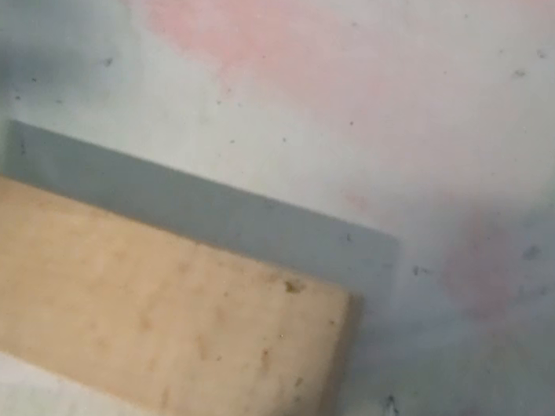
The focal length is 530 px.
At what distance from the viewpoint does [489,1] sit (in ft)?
0.36

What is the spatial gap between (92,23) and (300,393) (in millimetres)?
98

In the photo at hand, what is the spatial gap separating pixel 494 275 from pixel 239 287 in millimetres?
50

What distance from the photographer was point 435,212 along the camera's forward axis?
10.7cm

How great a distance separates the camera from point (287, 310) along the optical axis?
0.10 meters

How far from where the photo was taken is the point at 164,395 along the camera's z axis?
0.337 feet

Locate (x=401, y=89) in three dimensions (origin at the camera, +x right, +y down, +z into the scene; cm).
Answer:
(2.8, -2.5, 11.3)

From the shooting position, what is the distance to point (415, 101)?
0.11 meters

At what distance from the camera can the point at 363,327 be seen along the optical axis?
109mm

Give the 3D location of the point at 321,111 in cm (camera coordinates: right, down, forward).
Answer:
(1.1, -2.0, 11.7)

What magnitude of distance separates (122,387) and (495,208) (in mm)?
78

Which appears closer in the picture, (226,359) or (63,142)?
(226,359)

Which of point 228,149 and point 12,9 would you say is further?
point 12,9

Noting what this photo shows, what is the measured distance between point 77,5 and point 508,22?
10.6cm

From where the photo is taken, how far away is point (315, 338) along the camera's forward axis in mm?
96

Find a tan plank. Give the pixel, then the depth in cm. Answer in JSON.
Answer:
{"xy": [131, 301], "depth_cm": 10.7}

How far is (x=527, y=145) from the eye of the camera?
104 millimetres

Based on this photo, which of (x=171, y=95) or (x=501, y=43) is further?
(x=171, y=95)
